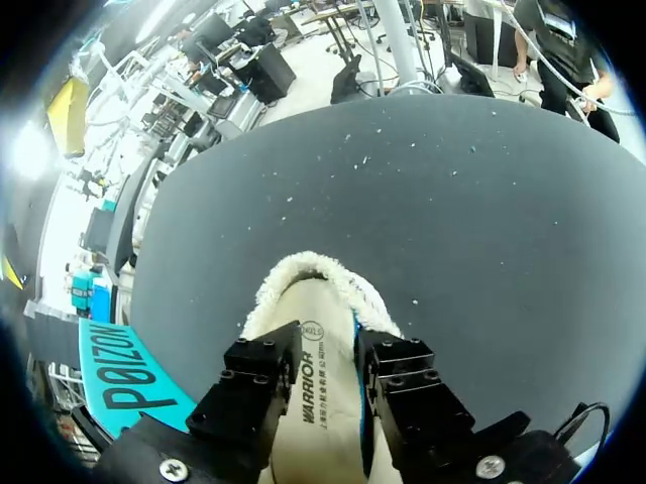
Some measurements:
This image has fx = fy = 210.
Question: Pixel (380, 191) nearer to the lens than pixel (428, 299)?
Answer: no

Question: Which one is less deep in the scene, pixel (146, 265) or pixel (263, 104)?
Answer: That would be pixel (146, 265).

Question: Quick one: depth of pixel (298, 108)? A rough figure will do.
Answer: I'd say 143 centimetres.

Question: Need depth of pixel (256, 381) from the camera. A rough figure will do.
Answer: 6 centimetres or so.

Question: Please give distance of pixel (146, 265) from pixel (380, 191). A rough figure will do.
Answer: Somewhere around 39 centimetres.

Question: How far into the scene is pixel (230, 208), counting from the camera? A rough figure will do.
Answer: That's 21 centimetres.

Question: Pixel (263, 104) is how far from pixel (256, 381)? A rough figure will do.
Answer: Roughly 224 centimetres.

Question: how far pixel (298, 108) from pixel (230, 208)
A rough figure will do.
Answer: I get 162 centimetres.

